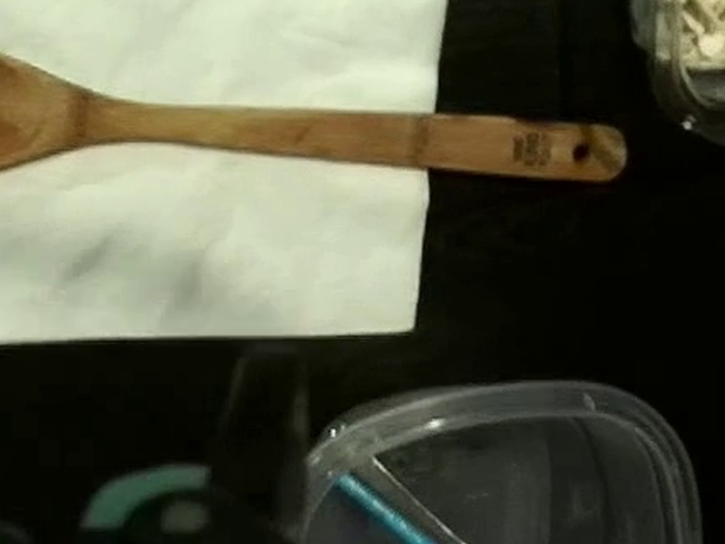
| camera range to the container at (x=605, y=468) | 47.8 centimeters |
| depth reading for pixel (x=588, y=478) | 49.3 centimeters |
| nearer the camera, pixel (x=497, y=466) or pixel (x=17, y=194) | pixel (x=17, y=194) |
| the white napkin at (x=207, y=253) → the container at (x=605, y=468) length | 17.4 centimeters |
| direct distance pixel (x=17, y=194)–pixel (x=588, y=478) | 24.4 centimeters |
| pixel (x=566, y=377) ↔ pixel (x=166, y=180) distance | 18.7 centimeters |
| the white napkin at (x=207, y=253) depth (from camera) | 46.9 centimeters |
